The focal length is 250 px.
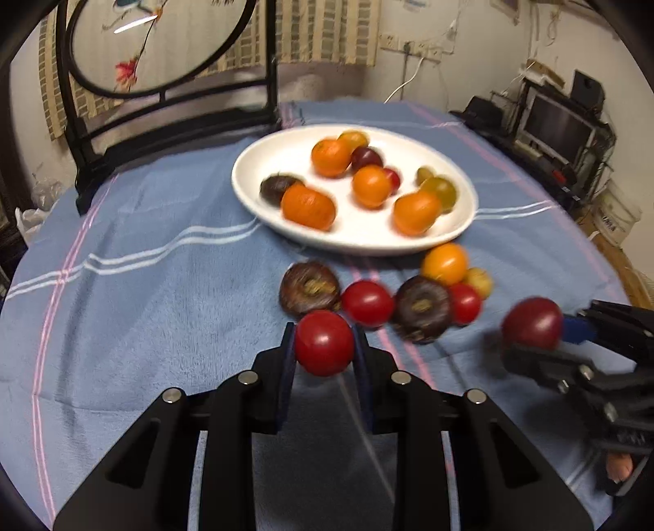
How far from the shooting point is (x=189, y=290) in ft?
0.56

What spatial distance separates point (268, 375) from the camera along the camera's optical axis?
82 mm

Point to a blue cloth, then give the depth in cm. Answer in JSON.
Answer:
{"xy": [164, 286], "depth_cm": 17.0}

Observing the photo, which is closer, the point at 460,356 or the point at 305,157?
the point at 460,356

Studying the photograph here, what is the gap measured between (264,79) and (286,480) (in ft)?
1.46

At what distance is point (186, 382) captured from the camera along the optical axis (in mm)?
128

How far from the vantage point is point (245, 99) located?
2.722 ft

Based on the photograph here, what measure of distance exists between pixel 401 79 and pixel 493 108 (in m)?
0.46

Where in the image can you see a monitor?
(556, 127)

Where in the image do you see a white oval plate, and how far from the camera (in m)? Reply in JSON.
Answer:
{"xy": [364, 241], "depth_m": 0.162}

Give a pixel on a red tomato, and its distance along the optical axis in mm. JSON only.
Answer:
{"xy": [324, 342], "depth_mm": 103}

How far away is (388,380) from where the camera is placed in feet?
0.26

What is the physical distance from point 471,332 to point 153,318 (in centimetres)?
23.4

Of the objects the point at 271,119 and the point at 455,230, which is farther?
the point at 271,119

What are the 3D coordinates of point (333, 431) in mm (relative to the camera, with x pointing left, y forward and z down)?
(-6, 117, 89)

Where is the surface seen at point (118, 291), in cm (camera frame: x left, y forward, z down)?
(17.8, 16.4, 1.9)

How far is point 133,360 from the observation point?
0.13 m

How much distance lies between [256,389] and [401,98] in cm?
128.5

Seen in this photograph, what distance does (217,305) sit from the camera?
0.17 m

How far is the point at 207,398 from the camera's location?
0.07 m

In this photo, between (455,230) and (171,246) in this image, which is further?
(171,246)

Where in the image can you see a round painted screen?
[153, 51]
